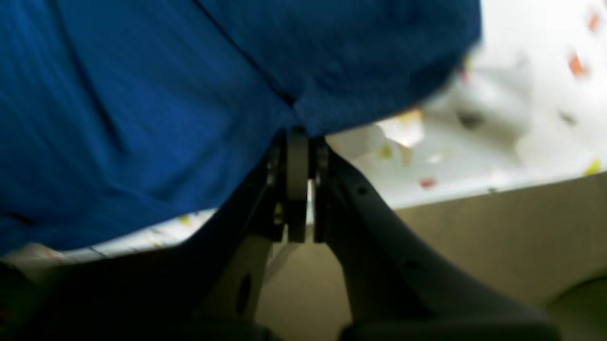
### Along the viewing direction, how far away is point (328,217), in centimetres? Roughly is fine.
9 centimetres

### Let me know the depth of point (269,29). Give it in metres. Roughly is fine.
0.12 metres

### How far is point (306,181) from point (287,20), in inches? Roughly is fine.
3 inches

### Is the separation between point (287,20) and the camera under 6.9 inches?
Yes

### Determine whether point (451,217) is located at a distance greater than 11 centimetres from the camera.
Yes

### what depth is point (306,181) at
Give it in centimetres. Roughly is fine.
9 centimetres

